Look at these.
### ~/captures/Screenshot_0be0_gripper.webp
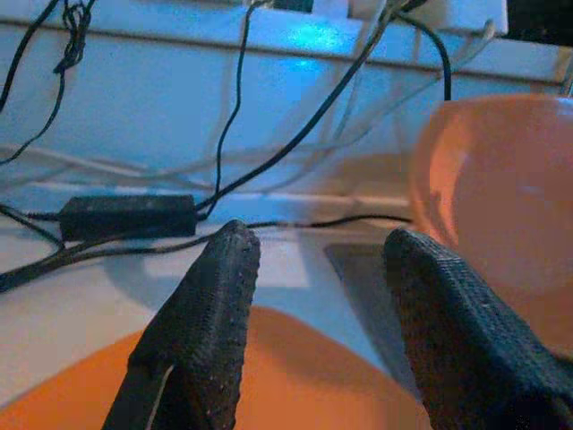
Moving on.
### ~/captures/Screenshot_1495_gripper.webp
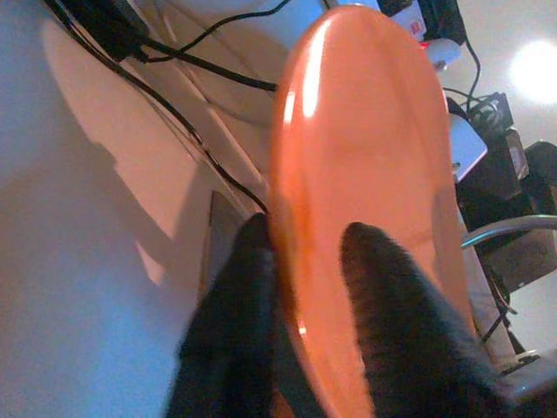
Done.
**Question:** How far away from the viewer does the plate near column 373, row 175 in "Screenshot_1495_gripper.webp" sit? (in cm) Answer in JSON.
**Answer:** {"answer_cm": 16.9}

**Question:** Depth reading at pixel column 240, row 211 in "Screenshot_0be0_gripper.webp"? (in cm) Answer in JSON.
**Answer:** {"answer_cm": 44.1}

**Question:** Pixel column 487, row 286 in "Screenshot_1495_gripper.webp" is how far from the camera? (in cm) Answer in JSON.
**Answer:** {"answer_cm": 55.9}

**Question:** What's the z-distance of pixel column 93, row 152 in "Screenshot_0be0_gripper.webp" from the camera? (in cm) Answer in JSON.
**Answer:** {"answer_cm": 40.7}

